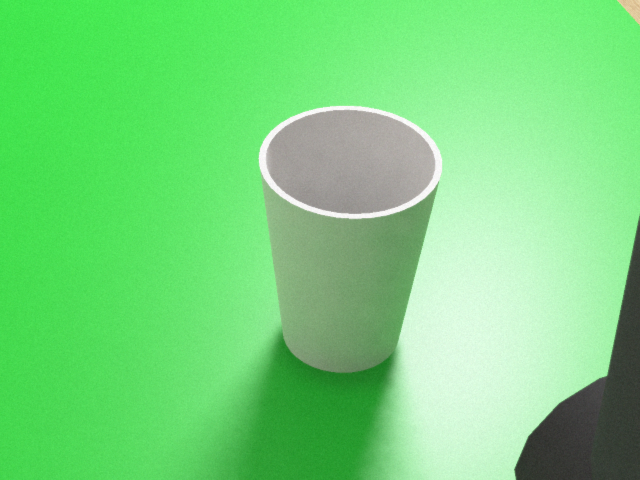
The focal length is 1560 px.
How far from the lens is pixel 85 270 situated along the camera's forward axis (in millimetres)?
792

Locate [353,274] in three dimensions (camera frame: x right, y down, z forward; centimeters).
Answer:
(1.5, 1.5, 69.1)

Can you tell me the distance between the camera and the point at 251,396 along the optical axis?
0.729 m

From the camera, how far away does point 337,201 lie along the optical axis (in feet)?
2.466

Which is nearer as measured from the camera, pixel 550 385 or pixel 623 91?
pixel 550 385

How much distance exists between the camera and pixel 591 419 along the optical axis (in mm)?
524

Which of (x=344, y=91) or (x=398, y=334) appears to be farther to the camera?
(x=344, y=91)

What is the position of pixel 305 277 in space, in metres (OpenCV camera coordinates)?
(-0.007, 0.017, 0.700)

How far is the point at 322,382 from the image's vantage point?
0.737 metres

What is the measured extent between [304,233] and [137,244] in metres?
0.157

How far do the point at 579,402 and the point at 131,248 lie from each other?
0.337 meters

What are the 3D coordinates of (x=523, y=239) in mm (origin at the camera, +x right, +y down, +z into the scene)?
(107, 0, 821)

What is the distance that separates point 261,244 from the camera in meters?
0.811

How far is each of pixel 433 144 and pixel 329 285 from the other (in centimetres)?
8.0

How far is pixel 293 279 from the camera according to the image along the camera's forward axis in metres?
0.708

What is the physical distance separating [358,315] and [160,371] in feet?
0.332

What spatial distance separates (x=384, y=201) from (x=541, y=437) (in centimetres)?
23.3

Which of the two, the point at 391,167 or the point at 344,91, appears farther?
the point at 344,91

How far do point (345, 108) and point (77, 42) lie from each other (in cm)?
28.2

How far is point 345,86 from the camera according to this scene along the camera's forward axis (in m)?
0.923

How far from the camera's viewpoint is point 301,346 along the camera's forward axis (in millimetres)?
739
